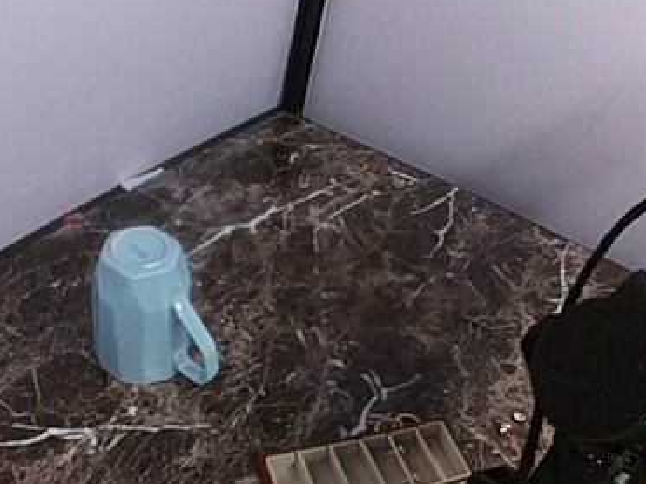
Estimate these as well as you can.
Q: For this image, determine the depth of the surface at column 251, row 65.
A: 33.3 in.
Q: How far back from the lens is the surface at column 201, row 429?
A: About 17.4 in from the camera.
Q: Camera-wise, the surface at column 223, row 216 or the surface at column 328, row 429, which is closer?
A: The surface at column 328, row 429 sits closer.
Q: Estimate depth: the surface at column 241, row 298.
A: Maybe 22.3 in.
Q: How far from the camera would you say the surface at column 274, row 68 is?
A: The surface at column 274, row 68 sits about 35.5 in away.
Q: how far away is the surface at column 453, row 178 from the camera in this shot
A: Around 35.5 in.
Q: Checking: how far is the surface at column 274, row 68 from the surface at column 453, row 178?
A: Straight line: 12.8 in.
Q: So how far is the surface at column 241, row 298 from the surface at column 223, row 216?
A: Roughly 5.3 in in a straight line.
